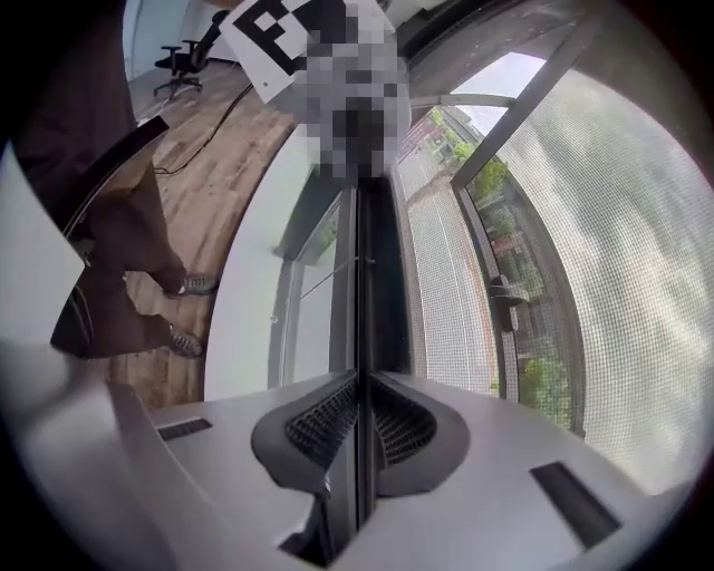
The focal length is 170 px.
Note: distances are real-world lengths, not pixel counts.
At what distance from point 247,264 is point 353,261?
0.956 metres

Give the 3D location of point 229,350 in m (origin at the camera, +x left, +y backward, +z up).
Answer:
(0.670, -0.710, -0.317)

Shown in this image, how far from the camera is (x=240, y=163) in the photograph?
3.275 ft

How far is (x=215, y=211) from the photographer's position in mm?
850

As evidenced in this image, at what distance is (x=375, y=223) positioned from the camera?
142mm

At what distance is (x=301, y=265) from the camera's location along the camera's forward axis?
0.935 metres

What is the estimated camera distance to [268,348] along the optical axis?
826 millimetres

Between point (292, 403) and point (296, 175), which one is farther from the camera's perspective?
point (296, 175)

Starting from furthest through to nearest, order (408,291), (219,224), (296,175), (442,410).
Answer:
(296,175) → (219,224) → (408,291) → (442,410)

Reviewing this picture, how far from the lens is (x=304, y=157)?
49.66 inches

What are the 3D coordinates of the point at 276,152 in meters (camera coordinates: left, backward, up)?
(0.756, -1.184, 1.247)

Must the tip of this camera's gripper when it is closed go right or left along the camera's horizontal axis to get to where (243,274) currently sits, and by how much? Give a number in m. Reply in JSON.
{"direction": "left", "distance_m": 0.635}

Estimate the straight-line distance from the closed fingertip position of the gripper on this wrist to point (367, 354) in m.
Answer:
0.017

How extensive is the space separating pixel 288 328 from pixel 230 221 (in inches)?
31.23

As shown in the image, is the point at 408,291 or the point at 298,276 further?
the point at 298,276

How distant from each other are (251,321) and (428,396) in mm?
970

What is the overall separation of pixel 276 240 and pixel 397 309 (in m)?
1.060

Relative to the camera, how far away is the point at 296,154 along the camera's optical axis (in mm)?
1233

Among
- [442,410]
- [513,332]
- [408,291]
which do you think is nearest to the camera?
[442,410]

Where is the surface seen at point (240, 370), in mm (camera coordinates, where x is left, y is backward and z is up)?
(617, -715, -424)

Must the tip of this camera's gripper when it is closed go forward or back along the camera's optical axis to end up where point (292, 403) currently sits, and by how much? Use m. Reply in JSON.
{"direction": "back", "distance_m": 0.046}

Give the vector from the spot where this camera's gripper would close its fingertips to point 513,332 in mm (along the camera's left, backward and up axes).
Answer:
(-320, -158, -36)

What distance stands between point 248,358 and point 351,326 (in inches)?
36.21

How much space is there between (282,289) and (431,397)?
3.260 feet

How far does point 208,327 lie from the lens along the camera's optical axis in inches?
28.35

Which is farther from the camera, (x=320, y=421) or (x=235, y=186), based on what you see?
(x=235, y=186)

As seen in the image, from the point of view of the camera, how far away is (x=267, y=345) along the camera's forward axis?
32.48 inches
